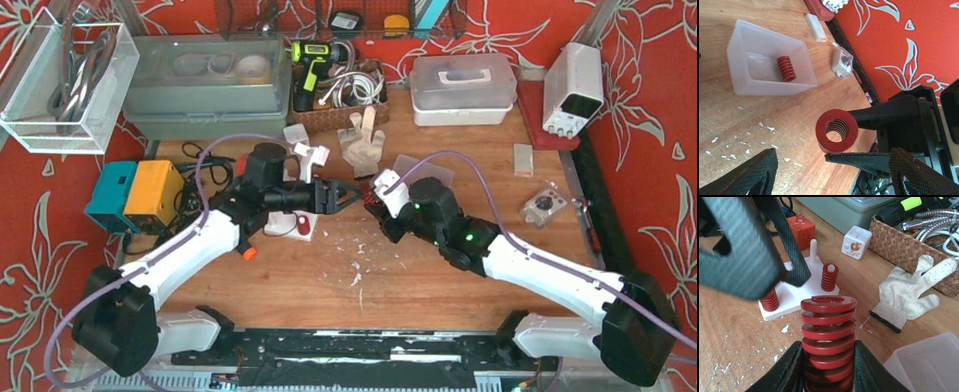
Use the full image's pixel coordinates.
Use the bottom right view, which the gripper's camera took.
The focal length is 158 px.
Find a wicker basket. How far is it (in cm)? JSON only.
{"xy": [911, 233], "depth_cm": 37.5}
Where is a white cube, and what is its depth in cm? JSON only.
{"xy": [857, 242], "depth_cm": 37.9}
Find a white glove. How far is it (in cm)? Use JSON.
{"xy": [911, 292], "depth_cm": 33.7}
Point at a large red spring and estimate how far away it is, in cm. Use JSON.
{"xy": [829, 319], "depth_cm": 7.2}
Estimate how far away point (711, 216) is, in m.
0.123
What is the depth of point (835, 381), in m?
0.074
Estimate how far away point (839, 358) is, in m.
0.074
